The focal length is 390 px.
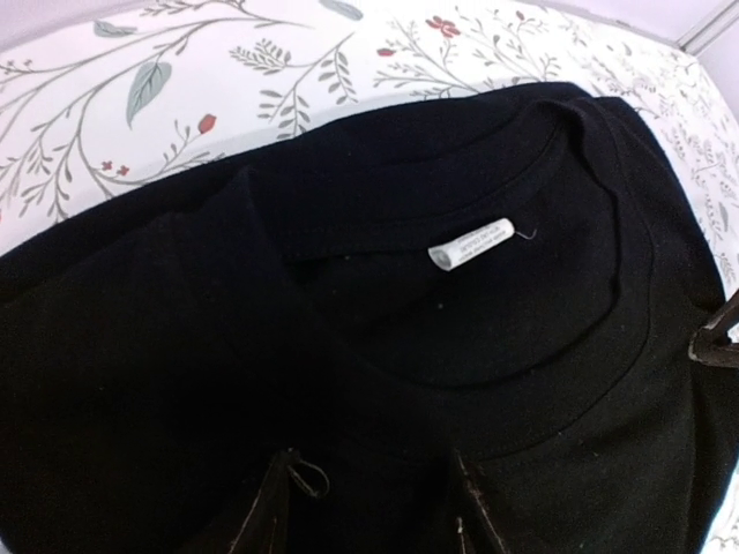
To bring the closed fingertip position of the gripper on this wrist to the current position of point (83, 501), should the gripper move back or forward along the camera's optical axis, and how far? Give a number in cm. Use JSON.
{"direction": "back", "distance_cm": 1.9}

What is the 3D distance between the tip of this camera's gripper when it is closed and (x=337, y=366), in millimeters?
29

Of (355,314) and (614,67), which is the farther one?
(614,67)

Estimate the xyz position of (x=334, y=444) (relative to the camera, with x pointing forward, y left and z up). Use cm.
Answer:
(9.4, 0.8, -4.4)

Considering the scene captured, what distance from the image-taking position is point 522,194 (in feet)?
0.442

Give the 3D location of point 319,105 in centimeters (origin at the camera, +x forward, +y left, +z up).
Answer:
(14.1, 1.8, 6.3)

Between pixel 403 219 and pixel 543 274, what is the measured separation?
5.5 cm

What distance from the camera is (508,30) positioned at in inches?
7.81

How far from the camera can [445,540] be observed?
9.2cm

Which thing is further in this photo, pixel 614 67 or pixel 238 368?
pixel 614 67

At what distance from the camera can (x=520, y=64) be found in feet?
0.620

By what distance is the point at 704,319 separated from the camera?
0.523 ft

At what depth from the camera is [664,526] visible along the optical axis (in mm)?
112

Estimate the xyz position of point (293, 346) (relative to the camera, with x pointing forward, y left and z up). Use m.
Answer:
(0.092, 0.017, -0.018)

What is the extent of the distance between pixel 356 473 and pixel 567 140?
0.509ft

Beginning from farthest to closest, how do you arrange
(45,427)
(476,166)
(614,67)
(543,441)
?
(614,67) → (476,166) → (543,441) → (45,427)

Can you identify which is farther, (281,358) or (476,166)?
(476,166)

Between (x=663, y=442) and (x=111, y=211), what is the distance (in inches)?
8.72

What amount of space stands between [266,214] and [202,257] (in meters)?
0.022

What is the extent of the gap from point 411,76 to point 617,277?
123 millimetres

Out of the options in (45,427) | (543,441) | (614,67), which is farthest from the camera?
(614,67)

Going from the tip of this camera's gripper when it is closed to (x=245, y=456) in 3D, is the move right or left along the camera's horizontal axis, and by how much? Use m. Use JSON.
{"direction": "left", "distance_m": 0.031}

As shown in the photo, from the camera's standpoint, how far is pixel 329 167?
0.371 feet

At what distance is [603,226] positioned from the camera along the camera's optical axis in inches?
5.70

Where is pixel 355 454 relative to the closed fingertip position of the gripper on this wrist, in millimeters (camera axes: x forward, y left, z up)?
(1, 3, 5)

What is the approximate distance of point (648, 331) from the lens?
137mm

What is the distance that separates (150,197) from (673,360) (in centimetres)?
21.7
